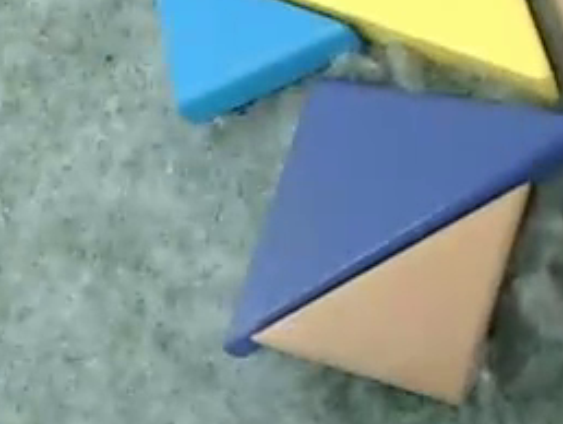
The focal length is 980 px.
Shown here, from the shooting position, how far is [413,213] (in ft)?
0.493

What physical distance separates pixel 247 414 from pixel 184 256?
0.104 ft

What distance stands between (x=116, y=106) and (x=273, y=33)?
0.124 ft

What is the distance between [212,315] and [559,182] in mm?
62

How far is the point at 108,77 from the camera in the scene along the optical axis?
195mm

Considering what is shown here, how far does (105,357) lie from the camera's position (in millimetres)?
177

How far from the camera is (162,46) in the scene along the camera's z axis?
0.628 ft

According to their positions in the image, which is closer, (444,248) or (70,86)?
(444,248)

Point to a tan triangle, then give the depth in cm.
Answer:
(406, 315), 14.7 cm

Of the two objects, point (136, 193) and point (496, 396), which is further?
point (136, 193)

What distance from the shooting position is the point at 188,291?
17.4 cm

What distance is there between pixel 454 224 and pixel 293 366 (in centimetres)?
3.6

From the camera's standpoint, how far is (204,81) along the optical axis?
176 mm

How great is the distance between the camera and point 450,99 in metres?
0.154

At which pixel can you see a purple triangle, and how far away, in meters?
(393, 171), 0.153 meters

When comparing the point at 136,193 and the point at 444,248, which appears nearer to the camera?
the point at 444,248

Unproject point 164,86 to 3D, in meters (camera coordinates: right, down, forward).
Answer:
(-0.022, -0.023, 0.189)

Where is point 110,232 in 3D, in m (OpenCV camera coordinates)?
(-0.032, 0.004, 0.184)

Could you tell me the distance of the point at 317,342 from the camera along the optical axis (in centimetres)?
15.2
